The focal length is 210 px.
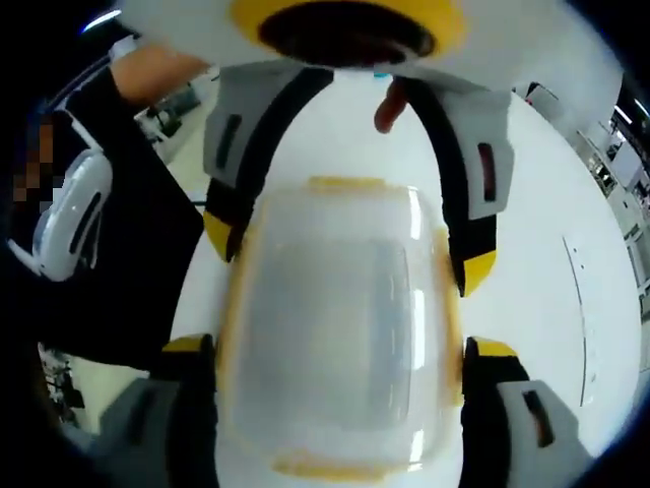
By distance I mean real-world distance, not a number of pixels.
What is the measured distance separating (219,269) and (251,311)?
0.219 feet

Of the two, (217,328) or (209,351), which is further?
(217,328)

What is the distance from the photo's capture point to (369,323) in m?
0.18

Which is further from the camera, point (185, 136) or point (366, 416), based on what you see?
point (185, 136)

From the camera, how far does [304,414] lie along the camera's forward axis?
143 mm

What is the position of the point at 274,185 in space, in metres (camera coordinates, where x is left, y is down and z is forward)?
(0.085, -0.085, 0.279)

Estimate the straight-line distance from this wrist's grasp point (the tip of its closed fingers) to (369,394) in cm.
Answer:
7.7

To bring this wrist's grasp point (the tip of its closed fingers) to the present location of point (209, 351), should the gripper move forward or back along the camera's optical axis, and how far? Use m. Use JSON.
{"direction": "back", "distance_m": 0.039}

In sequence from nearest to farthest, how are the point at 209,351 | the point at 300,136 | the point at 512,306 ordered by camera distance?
the point at 209,351
the point at 512,306
the point at 300,136

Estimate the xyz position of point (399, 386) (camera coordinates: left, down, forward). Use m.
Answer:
(-0.055, 0.122, 0.152)

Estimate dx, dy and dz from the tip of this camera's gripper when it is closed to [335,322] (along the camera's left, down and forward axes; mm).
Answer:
(12, 13, 59)

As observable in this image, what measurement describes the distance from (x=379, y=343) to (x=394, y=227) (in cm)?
12.6

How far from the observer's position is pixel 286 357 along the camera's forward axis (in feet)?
0.56

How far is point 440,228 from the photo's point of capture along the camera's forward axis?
231mm

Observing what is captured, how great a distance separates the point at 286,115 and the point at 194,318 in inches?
8.74

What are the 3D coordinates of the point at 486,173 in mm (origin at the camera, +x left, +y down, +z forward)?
(-64, -31, 70)

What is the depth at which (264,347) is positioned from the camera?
6.93 inches

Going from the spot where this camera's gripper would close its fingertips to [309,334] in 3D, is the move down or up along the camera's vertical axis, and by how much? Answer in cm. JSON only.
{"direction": "down", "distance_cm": 2.4}

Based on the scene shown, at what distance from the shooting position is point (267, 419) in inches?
5.50

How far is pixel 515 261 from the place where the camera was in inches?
7.89

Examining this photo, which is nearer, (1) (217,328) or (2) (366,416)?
(2) (366,416)

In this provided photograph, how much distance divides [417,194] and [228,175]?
23.3cm

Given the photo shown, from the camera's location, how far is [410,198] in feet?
0.84

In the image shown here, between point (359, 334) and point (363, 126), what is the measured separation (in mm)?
347

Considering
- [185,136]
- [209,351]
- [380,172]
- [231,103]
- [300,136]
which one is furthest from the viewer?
[185,136]

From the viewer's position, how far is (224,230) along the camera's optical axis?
11.2 cm

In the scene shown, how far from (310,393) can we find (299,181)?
0.25m
